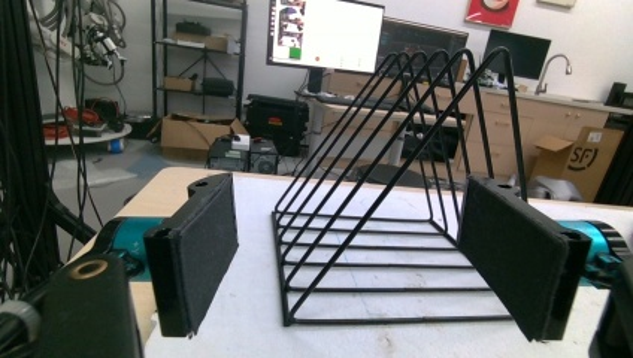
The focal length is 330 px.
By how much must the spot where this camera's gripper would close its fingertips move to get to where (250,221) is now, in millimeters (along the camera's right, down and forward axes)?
(-79, 37, 226)

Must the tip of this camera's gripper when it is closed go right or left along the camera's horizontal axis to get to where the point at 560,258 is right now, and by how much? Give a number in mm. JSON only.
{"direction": "right", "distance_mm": 40}

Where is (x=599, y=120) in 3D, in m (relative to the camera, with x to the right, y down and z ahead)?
(2.662, -0.552, 3.028)

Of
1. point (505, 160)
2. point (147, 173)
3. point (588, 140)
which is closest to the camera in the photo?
point (147, 173)

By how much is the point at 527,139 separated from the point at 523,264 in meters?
3.522

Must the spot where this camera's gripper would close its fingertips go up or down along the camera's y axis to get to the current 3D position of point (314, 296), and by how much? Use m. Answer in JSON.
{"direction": "down", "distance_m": 0.079}

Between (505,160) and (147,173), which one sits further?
(505,160)

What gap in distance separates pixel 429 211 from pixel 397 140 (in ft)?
5.909

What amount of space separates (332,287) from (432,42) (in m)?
2.001

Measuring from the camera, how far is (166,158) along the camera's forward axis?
2485 millimetres

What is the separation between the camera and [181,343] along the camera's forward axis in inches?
7.31

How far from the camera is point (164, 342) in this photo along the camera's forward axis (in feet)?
0.607

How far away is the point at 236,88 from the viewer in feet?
10.010

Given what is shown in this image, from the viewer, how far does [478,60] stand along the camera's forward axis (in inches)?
125.36

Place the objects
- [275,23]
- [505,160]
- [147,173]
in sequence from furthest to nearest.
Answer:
[505,160], [147,173], [275,23]

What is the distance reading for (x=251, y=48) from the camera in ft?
9.796

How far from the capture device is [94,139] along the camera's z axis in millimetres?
2216

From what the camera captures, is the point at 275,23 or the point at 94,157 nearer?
the point at 275,23

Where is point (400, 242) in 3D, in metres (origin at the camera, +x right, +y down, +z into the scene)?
(0.086, 0.065, 0.332)

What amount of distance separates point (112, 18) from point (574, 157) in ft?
12.814

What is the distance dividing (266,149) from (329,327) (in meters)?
1.630

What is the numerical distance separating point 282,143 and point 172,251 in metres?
2.935

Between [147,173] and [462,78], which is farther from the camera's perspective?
[462,78]

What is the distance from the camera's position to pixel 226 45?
9.116ft

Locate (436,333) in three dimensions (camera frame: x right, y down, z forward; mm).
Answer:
(81, 105, 218)

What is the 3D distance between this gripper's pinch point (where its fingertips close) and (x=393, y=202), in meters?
0.341

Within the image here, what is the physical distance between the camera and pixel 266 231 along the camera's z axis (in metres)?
0.324
